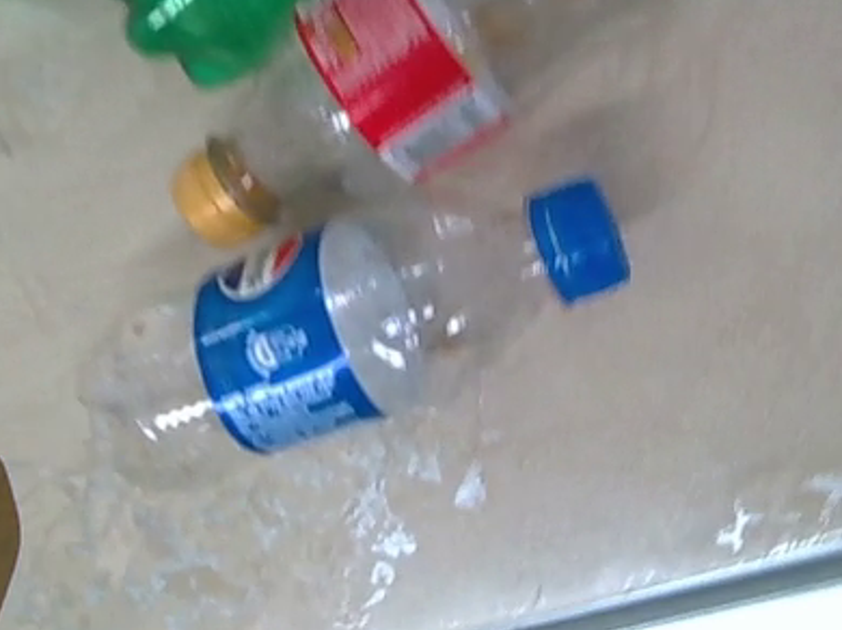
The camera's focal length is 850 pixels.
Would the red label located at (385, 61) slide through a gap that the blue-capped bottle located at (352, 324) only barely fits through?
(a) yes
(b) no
a
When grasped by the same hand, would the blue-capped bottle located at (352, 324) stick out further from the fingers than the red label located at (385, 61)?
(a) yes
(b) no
a
